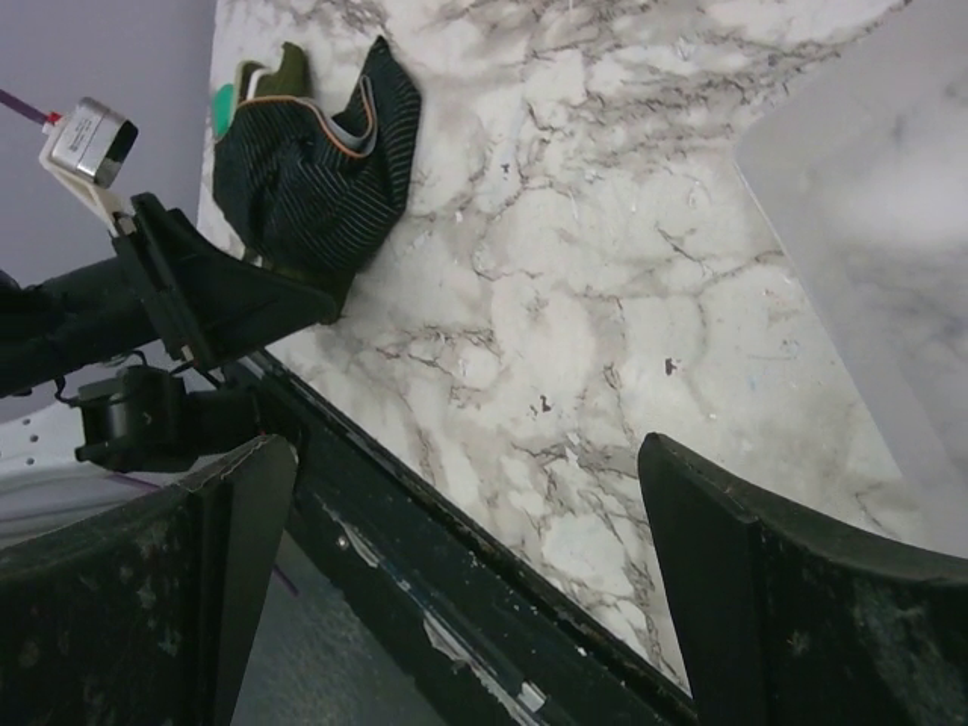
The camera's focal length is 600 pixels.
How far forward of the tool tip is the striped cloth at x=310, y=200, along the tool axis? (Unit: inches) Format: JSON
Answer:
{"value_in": 11.2}
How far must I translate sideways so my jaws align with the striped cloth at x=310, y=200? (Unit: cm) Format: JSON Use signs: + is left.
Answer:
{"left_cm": 12.0}
